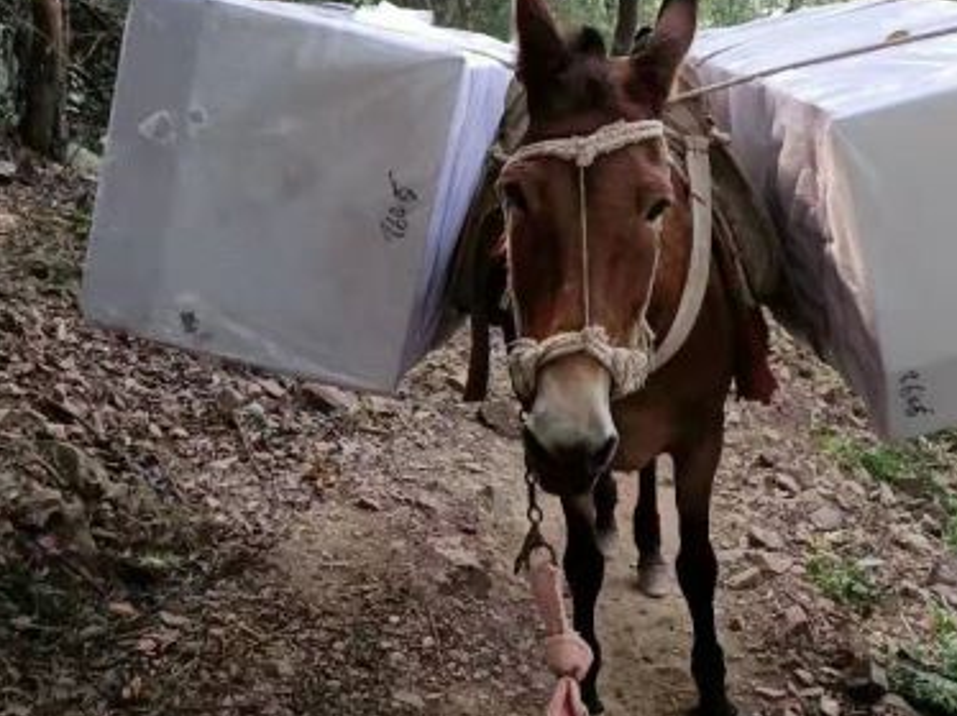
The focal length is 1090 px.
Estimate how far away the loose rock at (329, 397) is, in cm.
509.0
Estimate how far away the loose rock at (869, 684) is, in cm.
379.5
